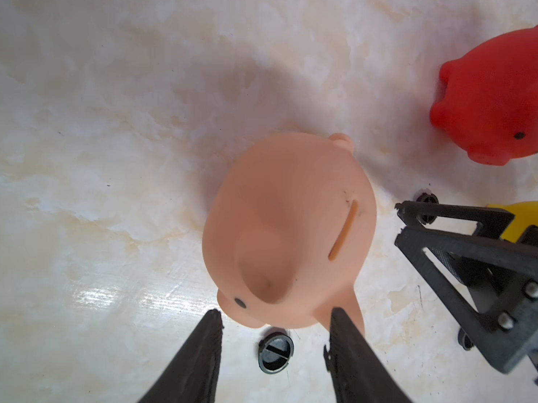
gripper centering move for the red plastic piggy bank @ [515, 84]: right by 0.208 meters, up by 0.067 meters
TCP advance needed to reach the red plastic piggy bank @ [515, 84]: 0.161 meters
